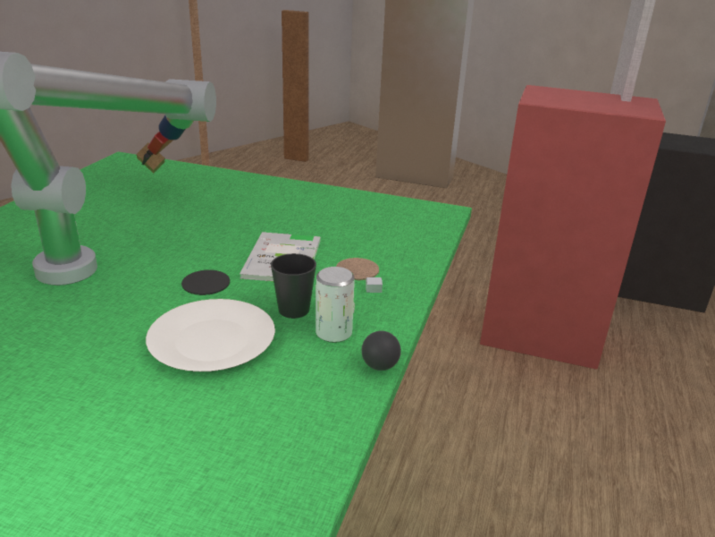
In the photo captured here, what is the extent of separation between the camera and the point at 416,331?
1.17 meters

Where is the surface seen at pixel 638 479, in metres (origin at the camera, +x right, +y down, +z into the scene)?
(0.901, 0.675, 2.041)

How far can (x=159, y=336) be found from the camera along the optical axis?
1.10m

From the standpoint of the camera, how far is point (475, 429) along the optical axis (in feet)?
7.26

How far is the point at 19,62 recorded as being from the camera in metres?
1.02

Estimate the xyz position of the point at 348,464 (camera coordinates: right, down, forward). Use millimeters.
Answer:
(-13, 270, 881)

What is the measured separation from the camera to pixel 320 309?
1.10 metres

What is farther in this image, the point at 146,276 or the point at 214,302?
the point at 146,276

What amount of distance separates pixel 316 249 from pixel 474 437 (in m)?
1.09

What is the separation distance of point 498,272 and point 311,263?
4.702ft

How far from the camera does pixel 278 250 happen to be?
140.9cm

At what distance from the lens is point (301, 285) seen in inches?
45.40

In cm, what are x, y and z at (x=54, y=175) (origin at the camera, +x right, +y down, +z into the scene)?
(-56.0, -17.1, 117.9)

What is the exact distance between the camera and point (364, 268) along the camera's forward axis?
4.487 feet

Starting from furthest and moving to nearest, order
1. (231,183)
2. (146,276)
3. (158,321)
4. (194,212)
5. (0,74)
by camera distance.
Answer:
(231,183), (194,212), (146,276), (158,321), (0,74)

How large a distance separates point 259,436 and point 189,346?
25.4 cm

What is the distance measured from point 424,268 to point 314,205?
1.362ft

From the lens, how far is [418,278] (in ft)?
4.41

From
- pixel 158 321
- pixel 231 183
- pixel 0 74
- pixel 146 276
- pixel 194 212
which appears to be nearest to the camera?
pixel 0 74

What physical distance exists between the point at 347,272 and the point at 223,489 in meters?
0.42

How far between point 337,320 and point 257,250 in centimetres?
37.7

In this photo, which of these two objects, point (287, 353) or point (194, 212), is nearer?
point (287, 353)

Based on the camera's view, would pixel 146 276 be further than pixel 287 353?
Yes
